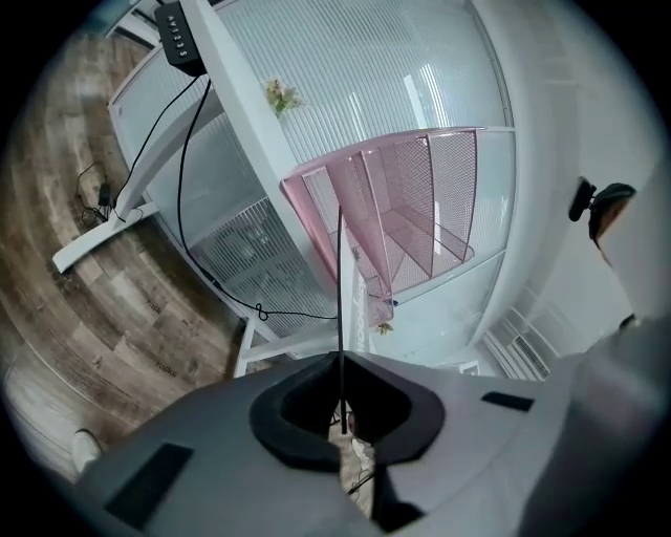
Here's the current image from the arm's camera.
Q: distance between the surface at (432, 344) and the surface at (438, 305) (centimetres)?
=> 82.4 cm
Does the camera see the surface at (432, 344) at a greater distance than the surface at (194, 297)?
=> yes
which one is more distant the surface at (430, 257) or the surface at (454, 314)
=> the surface at (454, 314)
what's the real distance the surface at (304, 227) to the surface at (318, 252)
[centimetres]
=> 3.3 cm
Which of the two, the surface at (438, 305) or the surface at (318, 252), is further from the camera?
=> the surface at (438, 305)
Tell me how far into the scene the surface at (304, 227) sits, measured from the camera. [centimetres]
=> 16.5 cm
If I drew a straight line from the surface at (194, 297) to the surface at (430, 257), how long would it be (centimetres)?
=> 102.3 cm
